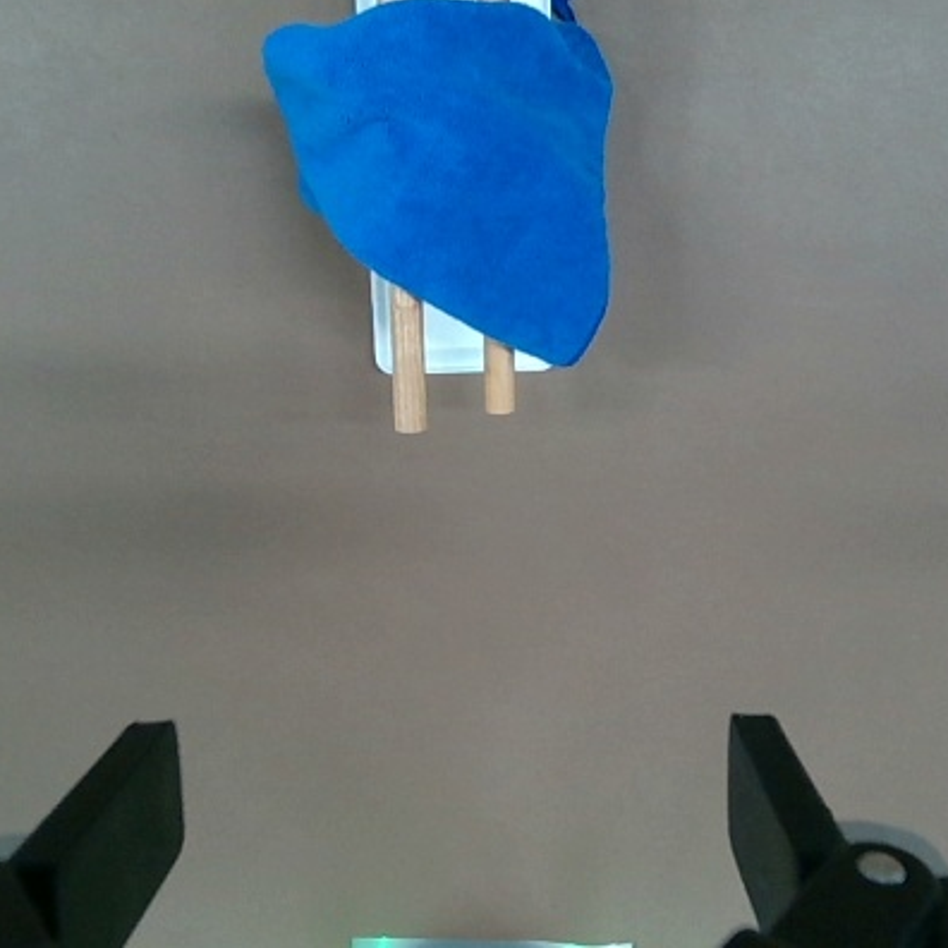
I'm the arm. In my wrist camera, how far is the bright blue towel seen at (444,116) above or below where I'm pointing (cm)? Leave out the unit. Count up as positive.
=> 15.2
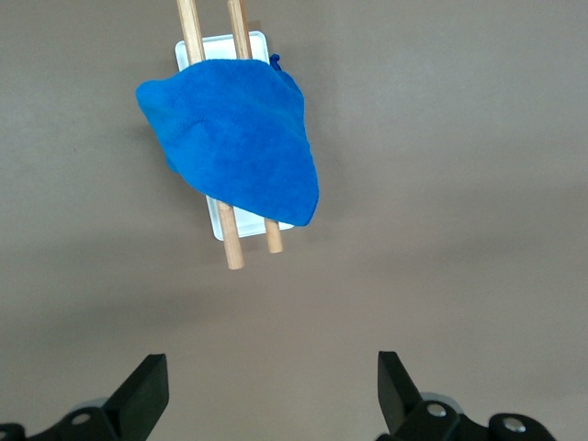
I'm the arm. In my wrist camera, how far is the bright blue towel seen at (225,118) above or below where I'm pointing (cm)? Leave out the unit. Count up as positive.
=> 13.8
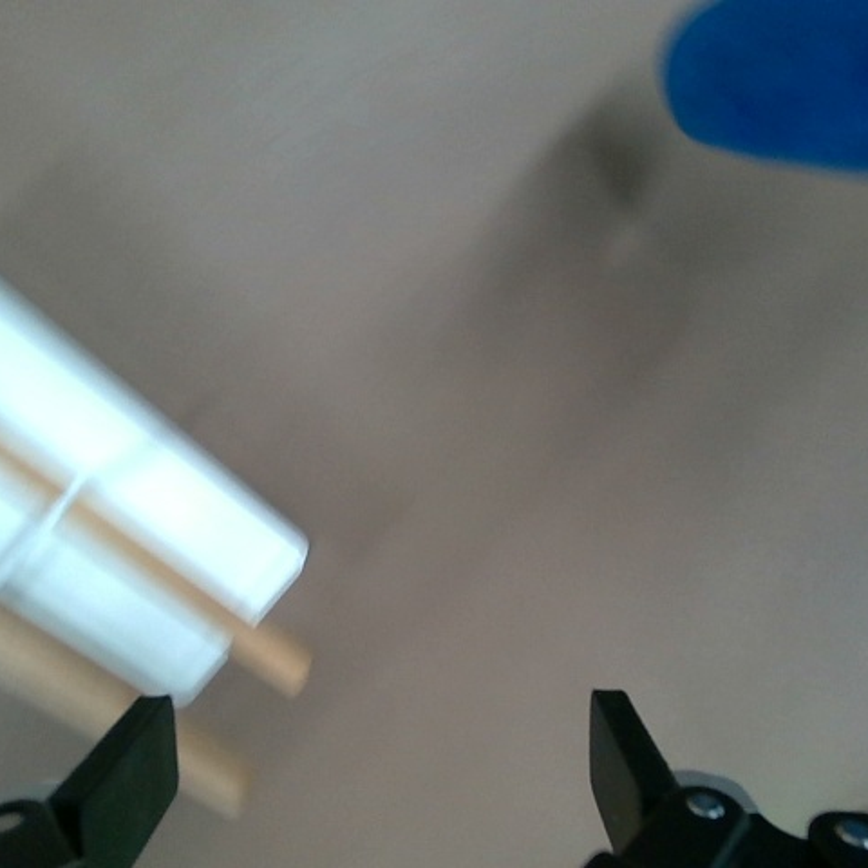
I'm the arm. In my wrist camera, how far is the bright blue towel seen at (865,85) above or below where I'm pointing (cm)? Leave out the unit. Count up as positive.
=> 19.3
